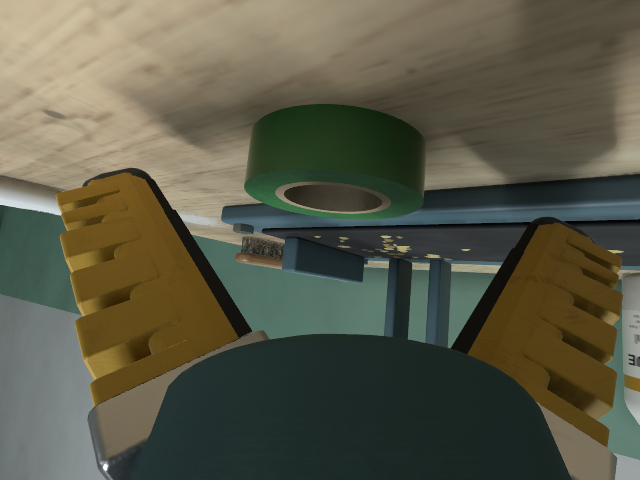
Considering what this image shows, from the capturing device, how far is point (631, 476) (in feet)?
1.326

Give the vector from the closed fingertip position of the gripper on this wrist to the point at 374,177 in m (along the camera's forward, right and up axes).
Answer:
(-0.019, 0.009, 0.015)

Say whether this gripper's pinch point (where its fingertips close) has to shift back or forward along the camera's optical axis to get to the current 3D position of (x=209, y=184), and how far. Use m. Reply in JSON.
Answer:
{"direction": "forward", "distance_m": 0.077}

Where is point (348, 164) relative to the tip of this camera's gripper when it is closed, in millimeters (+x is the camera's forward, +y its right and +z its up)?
(-21, 1, 18)

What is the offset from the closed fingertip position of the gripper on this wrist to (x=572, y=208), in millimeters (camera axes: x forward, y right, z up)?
(16, 87, 9)

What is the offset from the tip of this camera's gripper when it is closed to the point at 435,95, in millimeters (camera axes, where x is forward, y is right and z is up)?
(-27, 23, 34)

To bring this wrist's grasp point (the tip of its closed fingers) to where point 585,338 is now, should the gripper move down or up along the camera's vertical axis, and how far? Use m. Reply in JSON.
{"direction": "down", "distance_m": 0.022}

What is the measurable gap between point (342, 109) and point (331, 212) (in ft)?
0.177

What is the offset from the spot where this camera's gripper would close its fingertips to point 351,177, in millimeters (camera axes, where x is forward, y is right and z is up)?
(-17, 2, 15)

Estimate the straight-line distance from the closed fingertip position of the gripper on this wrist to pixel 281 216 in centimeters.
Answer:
9.8

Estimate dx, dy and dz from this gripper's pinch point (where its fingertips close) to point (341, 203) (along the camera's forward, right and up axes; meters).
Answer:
(0.027, 0.002, 0.012)

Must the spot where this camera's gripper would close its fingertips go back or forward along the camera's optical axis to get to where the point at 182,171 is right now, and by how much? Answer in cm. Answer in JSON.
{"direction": "forward", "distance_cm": 5.8}

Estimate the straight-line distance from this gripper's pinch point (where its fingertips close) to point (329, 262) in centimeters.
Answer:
15.5

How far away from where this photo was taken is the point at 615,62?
0.239 feet

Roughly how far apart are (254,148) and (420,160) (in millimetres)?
52

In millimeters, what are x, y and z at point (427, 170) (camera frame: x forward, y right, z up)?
(143, 43, 28)

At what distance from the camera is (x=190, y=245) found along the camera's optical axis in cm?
8.4

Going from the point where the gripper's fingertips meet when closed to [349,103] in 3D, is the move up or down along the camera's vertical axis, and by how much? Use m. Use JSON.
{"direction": "up", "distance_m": 0.035}

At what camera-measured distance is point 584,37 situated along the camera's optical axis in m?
0.067

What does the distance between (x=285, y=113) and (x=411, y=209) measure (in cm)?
5.6
